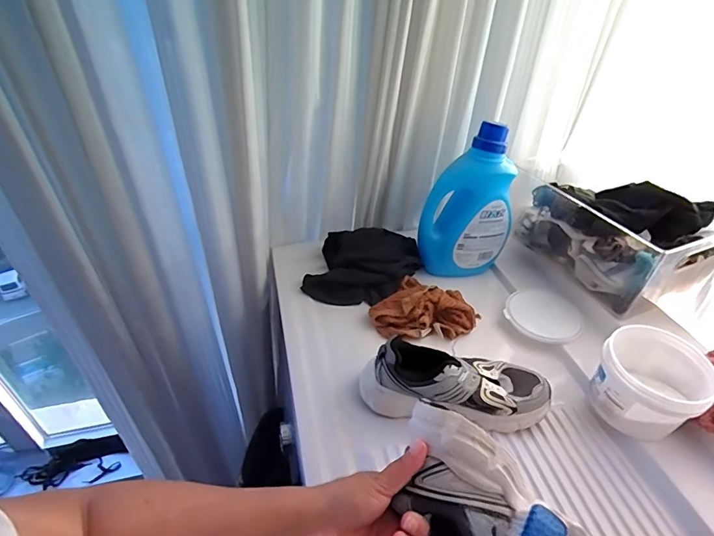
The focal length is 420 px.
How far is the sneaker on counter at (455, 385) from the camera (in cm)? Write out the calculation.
Opposite edges: (362, 369), (546, 413)
Actual size ~ 25.4 cm
Apparent size = sqrt((546 - 362)**2 + (413 - 369)**2) = 189 px
Depth = focal length * actual size / apparent size = 420 * 25.4 / 189 = 56.4 cm
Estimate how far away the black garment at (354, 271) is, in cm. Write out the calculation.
Opposite edges: (306, 275), (412, 275)
Actual size ~ 19.9 cm
Apparent size = 412 - 306 = 106 px
Depth = focal length * actual size / apparent size = 420 * 19.9 / 106 = 78.8 cm
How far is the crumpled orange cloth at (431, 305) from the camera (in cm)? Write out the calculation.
Opposite edges: (368, 310), (480, 316)
Actual size ~ 18.5 cm
Apparent size = sqrt((480 - 368)**2 + (316 - 310)**2) = 112 px
Depth = focal length * actual size / apparent size = 420 * 18.5 / 112 = 69.4 cm
